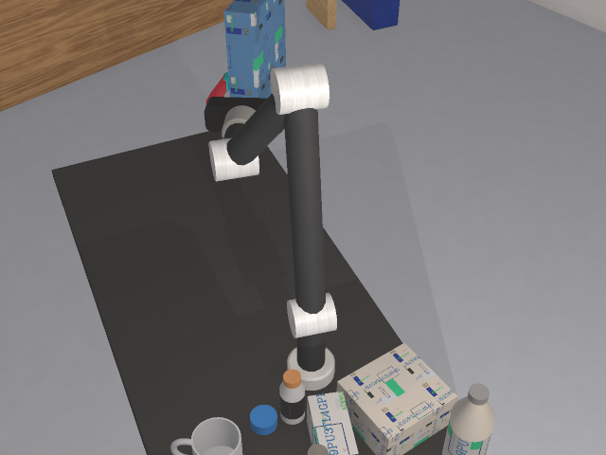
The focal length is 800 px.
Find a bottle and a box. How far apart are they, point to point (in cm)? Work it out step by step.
Bottle: at (292, 397), depth: about 131.3 cm
Box: at (397, 402), depth: about 130.4 cm
Gap in the image plane: about 17.2 cm
Depth gap = 131.3 - 130.4 = 0.9 cm
Straight-line distance = sqrt(gap in the image plane^2 + depth gap^2) = sqrt(17.2^2 + 0.9^2) = 17.2 cm
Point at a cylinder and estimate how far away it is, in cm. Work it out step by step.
Position in the image: (263, 420)
Edges: (263, 405), (263, 434)
Apparent size = 434 - 405 = 29 px
Physical size: about 5.0 cm
Depth = focal length * physical size / apparent size = 800 * 5.0 / 29 = 137.9 cm
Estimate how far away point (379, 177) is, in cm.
290.6
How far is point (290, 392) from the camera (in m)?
1.310
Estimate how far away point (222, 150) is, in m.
1.258
